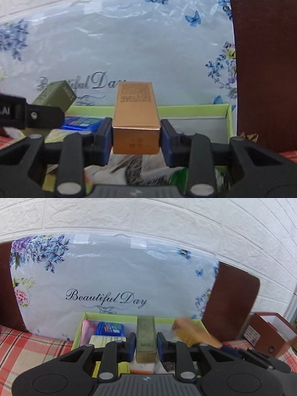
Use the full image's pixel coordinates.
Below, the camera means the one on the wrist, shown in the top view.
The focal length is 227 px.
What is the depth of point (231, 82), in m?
0.284
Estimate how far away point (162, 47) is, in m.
0.298
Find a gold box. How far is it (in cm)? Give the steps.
Location: (136, 118)
Edge pixels: (113, 118), (159, 118)
Size in pixels = 159 − 113 = 46 px
Real size ≈ 2.7 cm
Distance = focal length × real size ÷ size in pixels = 227 × 2.7 ÷ 46 = 13.3 cm
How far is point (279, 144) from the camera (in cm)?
28.4
